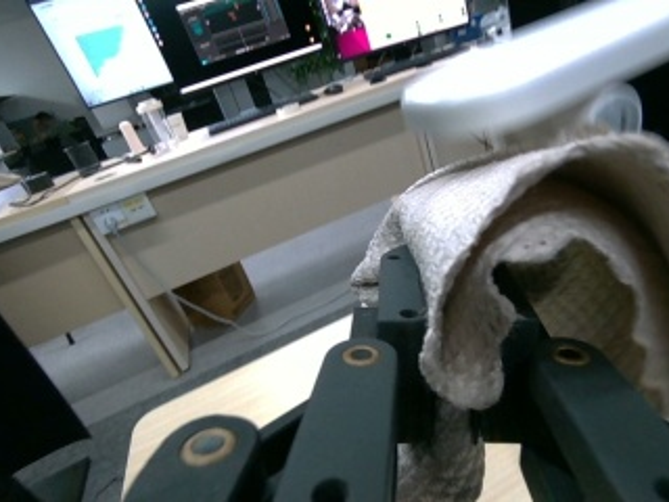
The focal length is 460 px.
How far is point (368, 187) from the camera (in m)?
1.772
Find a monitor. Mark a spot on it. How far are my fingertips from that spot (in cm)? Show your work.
Where the fingertips would meet: pixel (439, 281), depth ≈ 11.4 cm
Monitor: pixel (373, 26), depth ≈ 190.6 cm
Forward = object depth − fingertip depth = 190.6 − 11.4 = 179.2 cm
Right of the fingertips ≈ -12.6 cm
Down from the fingertips ≈ -96.0 cm
Distance = √(forward² + right² + down²) = √(179.2² + (-12.6)² + (-96.0)²) = 203.7 cm
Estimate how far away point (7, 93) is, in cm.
367.0
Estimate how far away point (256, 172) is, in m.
1.570
